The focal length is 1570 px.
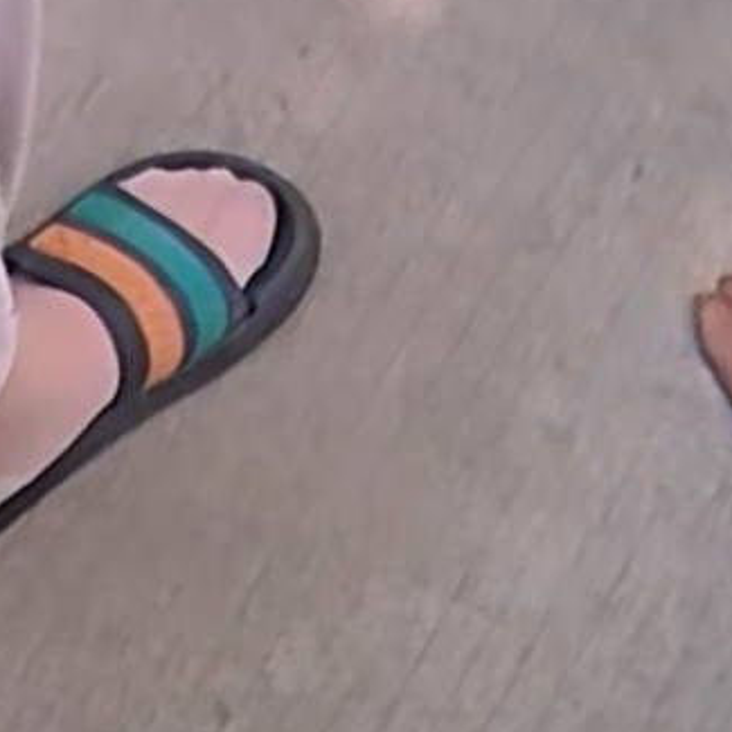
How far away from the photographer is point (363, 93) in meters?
0.84

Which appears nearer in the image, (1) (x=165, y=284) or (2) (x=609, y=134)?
(1) (x=165, y=284)

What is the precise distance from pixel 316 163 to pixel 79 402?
0.657ft

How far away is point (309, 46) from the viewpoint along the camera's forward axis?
0.86m

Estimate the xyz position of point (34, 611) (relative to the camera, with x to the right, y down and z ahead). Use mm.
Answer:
(-158, 117, 738)

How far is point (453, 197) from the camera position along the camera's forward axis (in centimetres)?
83.2

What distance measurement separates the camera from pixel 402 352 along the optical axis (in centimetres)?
79.7

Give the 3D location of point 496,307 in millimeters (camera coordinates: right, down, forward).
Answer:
(66, -29, 807)

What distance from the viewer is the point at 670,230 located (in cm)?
82.0

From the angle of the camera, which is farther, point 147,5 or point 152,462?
point 147,5

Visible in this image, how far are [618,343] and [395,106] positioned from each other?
17.2 centimetres

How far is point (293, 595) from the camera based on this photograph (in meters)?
0.75

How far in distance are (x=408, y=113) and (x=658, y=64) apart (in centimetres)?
13.0

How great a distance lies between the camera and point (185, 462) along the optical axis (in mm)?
764

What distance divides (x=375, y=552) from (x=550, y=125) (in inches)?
9.63

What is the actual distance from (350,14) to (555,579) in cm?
32.6

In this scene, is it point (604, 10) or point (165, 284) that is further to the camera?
point (604, 10)

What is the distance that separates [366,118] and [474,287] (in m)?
0.11

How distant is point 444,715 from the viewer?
0.73 m

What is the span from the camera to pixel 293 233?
0.78 metres

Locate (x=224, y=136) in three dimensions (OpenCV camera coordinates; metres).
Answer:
(-0.075, -0.120, 0.832)
